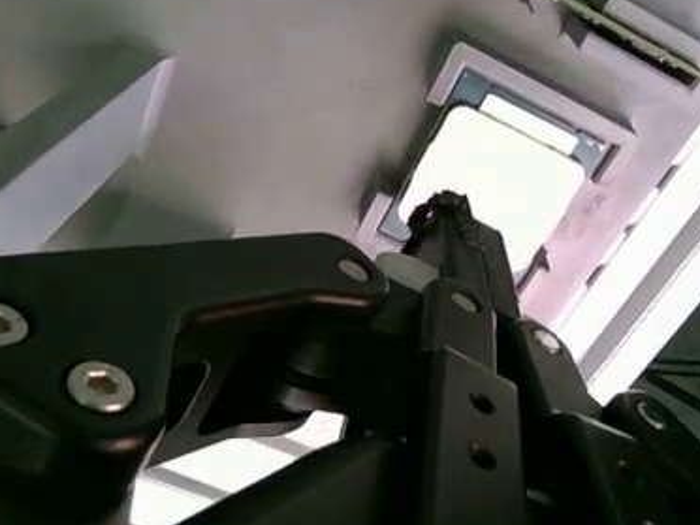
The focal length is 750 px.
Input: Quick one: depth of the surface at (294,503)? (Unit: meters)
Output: Estimated at 0.076 meters.
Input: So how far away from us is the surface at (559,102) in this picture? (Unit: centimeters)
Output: About 19.8 centimeters from the camera.
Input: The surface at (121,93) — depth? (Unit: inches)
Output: It's roughly 7.4 inches from the lens.
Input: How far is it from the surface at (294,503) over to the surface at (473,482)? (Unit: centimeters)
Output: Estimated: 1.9 centimeters.
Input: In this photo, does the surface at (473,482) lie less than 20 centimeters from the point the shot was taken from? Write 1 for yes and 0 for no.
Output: 1
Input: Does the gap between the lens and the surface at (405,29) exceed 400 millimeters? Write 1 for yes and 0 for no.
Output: 0
